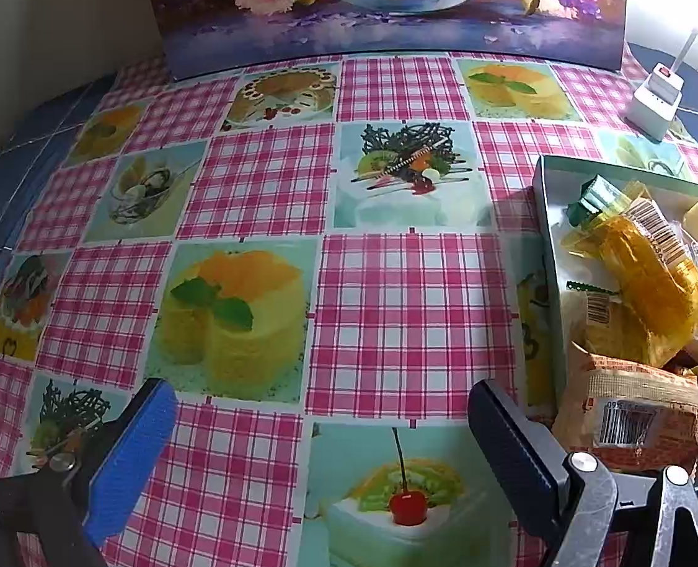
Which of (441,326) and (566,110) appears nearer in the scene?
(441,326)

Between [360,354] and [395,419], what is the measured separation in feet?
0.143

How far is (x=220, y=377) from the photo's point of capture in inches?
8.65

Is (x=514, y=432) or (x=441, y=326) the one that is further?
(x=441, y=326)

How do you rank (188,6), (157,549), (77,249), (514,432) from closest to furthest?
1. (514,432)
2. (157,549)
3. (77,249)
4. (188,6)

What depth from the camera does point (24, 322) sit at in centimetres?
25.9

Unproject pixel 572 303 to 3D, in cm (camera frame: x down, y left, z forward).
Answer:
(1.2, -13.5, 20.0)

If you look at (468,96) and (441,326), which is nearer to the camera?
(441,326)

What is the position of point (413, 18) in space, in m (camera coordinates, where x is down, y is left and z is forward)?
(-0.292, -0.077, 0.342)

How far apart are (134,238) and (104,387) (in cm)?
13.1

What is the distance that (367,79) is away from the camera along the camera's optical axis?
0.351m

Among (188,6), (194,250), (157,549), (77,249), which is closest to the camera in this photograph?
(157,549)

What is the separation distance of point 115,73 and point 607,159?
708 mm

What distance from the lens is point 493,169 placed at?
274 millimetres

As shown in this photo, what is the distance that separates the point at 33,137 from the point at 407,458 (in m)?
0.711

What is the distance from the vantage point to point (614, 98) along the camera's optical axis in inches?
12.19

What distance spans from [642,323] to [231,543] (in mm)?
265

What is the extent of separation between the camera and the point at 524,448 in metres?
0.075

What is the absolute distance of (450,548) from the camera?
15.7cm

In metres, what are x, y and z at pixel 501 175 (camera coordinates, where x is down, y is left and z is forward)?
(-0.083, -0.120, 0.270)

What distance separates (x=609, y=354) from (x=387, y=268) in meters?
0.148

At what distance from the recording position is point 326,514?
17.5cm

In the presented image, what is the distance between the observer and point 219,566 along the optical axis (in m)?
0.160
